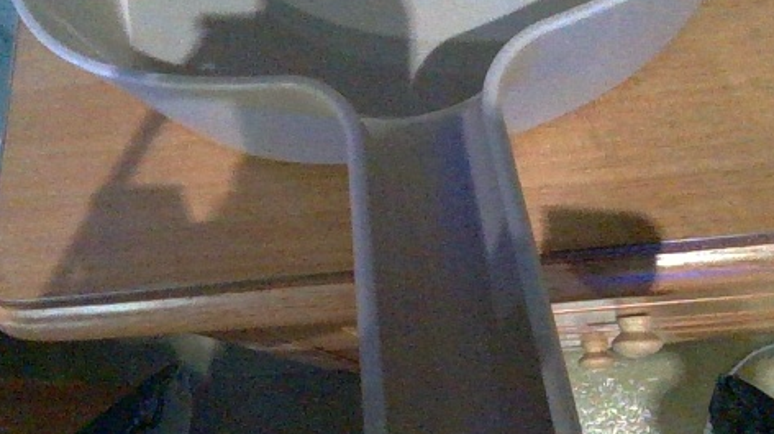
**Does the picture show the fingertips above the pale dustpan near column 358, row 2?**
No.

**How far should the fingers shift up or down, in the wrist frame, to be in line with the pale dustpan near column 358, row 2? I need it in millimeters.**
35 mm up relative to the gripper axis.

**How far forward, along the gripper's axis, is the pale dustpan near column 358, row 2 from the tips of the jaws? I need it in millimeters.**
About 147 mm.

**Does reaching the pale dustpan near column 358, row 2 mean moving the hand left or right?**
Confirmed: left.

